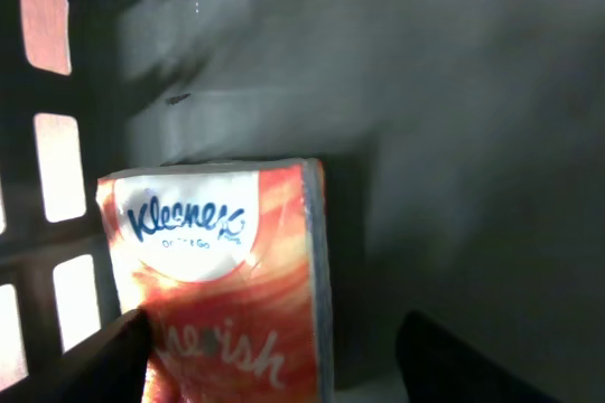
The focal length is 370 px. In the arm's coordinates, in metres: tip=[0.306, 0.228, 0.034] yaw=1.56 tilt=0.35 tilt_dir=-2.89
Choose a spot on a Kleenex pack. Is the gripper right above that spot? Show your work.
Kleenex pack: pixel (223, 279)
Where the gripper would land: (266, 330)
Error right in the picture ≈ -0.007 m
Error up in the picture ≈ 0.020 m
Picture right, in the arm's axes = (cos(yaw), sin(yaw)) = (cos(1.56), sin(1.56)) = (0.011, 1.000)
Picture up, in the arm's axes = (-sin(yaw), cos(yaw)) = (-1.000, 0.011)
Move = error right · picture right + error up · picture up = -0.007 · (0.011, 1.000) + 0.020 · (-1.000, 0.011) = (-0.020, -0.007) m
New position = tip + move = (0.306, 0.228) + (-0.020, -0.007) = (0.286, 0.221) m
Distance to move = √((-0.020)² + (-0.007)²) = 0.021 m
Lined up (within 0.02 m)? 0.021 ≥ 0.02, so no
